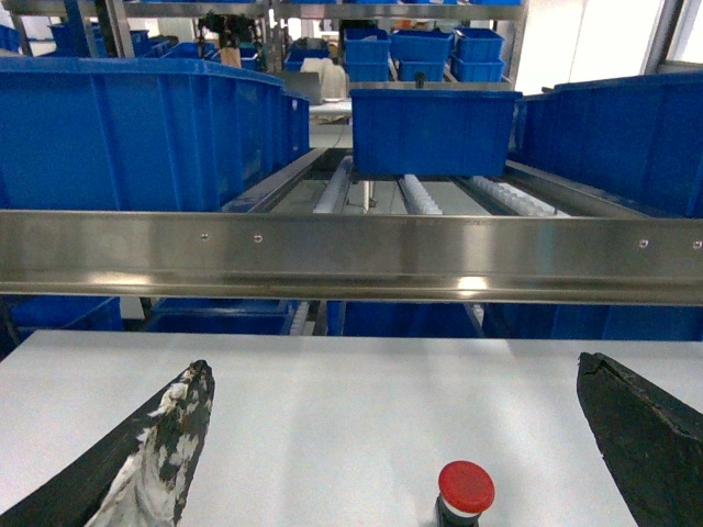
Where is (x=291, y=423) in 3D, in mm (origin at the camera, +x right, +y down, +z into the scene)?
(-71, 152, 444)

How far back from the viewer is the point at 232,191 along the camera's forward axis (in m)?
0.56

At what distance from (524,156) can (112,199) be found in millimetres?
883

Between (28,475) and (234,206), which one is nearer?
(28,475)

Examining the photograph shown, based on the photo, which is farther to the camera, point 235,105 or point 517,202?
point 517,202

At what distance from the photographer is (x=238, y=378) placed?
1.637 ft

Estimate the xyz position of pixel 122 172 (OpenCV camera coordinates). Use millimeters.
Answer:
(-252, -105, 463)

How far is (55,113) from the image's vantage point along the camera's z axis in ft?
1.45

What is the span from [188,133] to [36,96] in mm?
149

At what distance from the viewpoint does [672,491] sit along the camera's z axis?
0.07 metres

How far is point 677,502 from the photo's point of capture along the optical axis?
74 mm

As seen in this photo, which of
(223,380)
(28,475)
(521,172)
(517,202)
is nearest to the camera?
(28,475)

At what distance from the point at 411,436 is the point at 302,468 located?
0.11 meters

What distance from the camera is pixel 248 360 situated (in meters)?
0.53

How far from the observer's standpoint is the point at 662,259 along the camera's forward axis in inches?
18.91

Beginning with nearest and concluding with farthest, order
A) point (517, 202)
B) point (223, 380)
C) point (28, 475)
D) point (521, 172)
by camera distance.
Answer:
point (28, 475) < point (223, 380) < point (517, 202) < point (521, 172)

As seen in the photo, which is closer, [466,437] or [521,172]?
[466,437]

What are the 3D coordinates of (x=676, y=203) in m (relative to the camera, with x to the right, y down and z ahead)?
(0.381, -0.084, 0.537)

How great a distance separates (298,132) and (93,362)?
0.78 metres

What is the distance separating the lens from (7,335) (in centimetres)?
76.6

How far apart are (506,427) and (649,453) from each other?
0.40 meters

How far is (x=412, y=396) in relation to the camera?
0.48m

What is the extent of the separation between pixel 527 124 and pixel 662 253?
625mm
